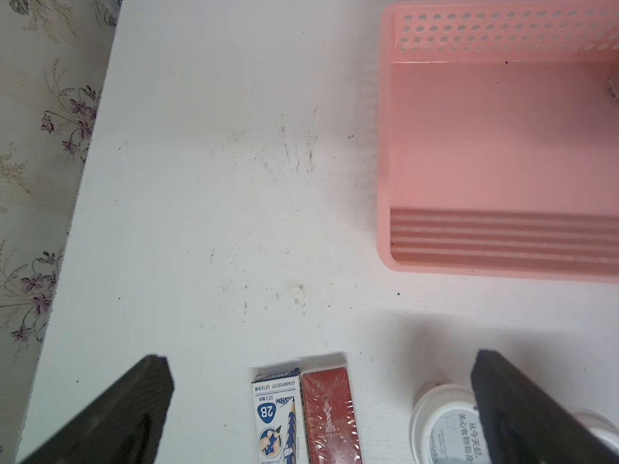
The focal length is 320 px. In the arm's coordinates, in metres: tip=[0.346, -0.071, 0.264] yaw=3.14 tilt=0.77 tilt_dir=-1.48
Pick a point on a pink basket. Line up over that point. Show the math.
Pink basket: at (527, 179)
Where the gripper would land: (345, 312)
Offset right in the picture ≈ 0.201 m
Offset up in the picture ≈ 0.128 m
Picture right, in the arm's axes = (cos(yaw), sin(yaw)) = (cos(3.14), sin(3.14)) = (-1.000, 0.002)
Picture up, in the arm's axes = (-sin(yaw), cos(yaw)) = (-0.002, -1.000)
Move = offset right × picture right + offset up × picture up = 0.201 × (-1.000, 0.002) + 0.128 × (-0.002, -1.000) = (-0.201, -0.128) m
Goal = tip + move = (0.346, -0.071) + (-0.201, -0.128) = (0.145, -0.199) m
Length of the move = √((-0.201)² + (-0.128)²) = 0.238 m
Lined up already (within 0.02 m)? 0.238 ≥ 0.02, so no
